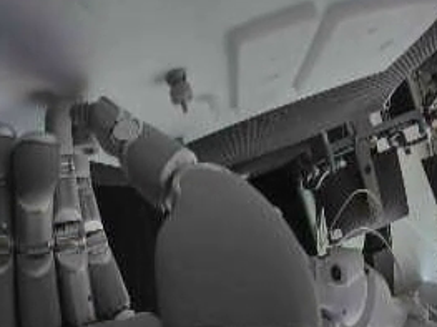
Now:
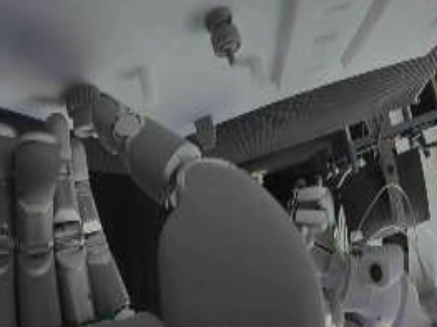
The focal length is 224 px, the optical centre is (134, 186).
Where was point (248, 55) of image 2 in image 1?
[205, 94]
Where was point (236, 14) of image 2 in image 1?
[189, 73]
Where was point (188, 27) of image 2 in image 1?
[152, 81]
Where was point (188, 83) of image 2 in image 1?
[158, 117]
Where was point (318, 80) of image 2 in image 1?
[276, 103]
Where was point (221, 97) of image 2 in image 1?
[188, 123]
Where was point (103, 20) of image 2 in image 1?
[88, 85]
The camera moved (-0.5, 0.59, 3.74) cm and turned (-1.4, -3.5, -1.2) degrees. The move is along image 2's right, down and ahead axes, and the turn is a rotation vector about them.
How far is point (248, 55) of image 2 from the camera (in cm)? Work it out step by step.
Same point in image 1: (205, 94)
Lens distortion: too large to triangulate
Depth ≈ 12.3 cm
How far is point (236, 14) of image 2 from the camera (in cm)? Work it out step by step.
Same point in image 1: (189, 73)
Lens distortion: too large to triangulate
Depth ≈ 8.9 cm
